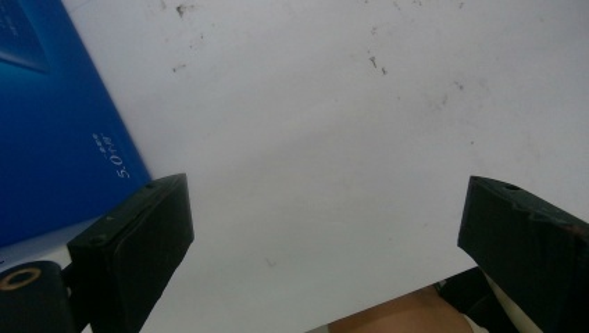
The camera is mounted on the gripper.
Depth to the surface at (318, 236), please. Tell me briefly. Around 8.8 in.
Depth to the surface at (570, 128), please. Tell me briefly. Around 7.9 in.
Depth to the blue cardboard box located at (49, 125), please. Tell me briefly. Around 6.5 in.
Depth to the surface at (164, 35), please. Tell me briefly. Around 8.8 in.
Depth to the surface at (277, 63), please. Tell me briefly. Around 8.5 in.
Depth to the surface at (413, 27), please. Tell me briefly. Around 8.1 in.
Depth to the surface at (560, 239), please. Tell me briefly. About 2.4 in from the camera.
